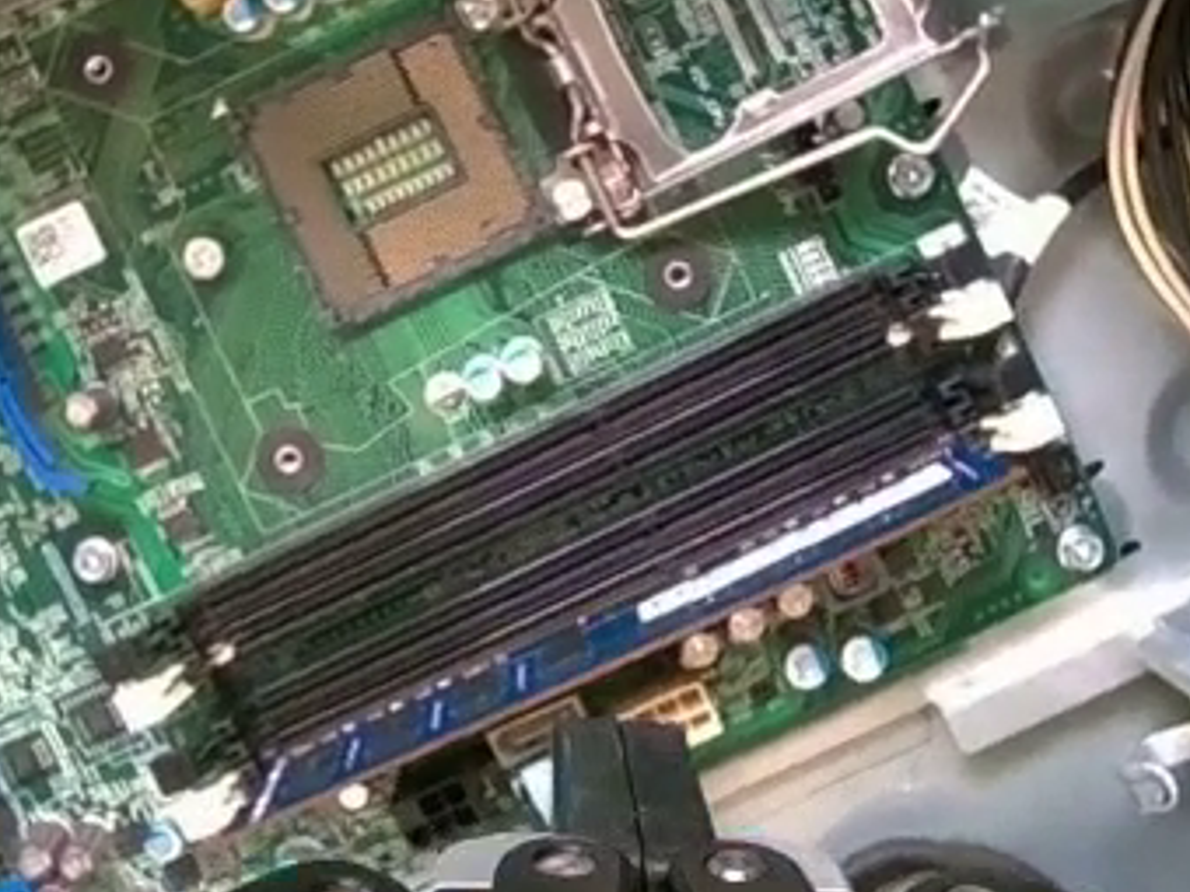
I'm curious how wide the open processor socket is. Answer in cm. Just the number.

4.0

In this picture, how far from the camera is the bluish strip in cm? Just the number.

22.1

